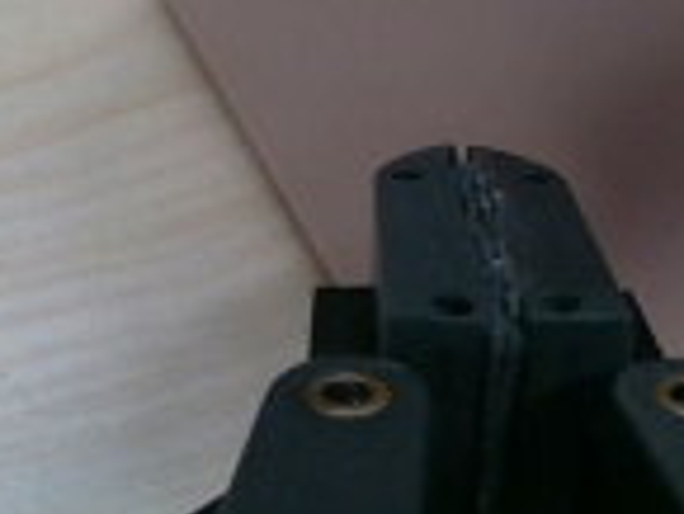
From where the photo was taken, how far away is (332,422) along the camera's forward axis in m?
0.072

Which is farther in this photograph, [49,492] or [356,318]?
[49,492]

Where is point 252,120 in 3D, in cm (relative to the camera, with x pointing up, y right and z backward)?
(2.5, -1.6, -18.5)

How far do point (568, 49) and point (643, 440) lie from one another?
3.7 cm

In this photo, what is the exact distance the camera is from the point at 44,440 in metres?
0.156

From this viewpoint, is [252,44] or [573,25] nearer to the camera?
[573,25]

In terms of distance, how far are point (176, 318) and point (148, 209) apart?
0.88 inches

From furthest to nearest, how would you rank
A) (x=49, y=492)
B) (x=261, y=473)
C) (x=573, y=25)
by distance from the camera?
(x=49, y=492)
(x=573, y=25)
(x=261, y=473)

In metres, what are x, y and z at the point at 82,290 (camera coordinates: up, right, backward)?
(-0.005, -0.043, -0.171)

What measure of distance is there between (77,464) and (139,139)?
2.49 inches

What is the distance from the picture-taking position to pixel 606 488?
77 millimetres

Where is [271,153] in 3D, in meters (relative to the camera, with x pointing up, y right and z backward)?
(0.019, -0.012, -0.182)

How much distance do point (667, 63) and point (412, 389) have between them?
34 mm

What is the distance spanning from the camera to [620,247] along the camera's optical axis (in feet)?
0.323

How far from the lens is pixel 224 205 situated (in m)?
0.185

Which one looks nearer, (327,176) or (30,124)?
(327,176)

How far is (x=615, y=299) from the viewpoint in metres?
0.082

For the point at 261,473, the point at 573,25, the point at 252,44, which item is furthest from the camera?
the point at 252,44

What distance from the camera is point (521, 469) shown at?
8.3 cm

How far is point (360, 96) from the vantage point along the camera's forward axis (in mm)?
143

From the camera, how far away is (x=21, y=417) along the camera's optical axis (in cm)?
15.7
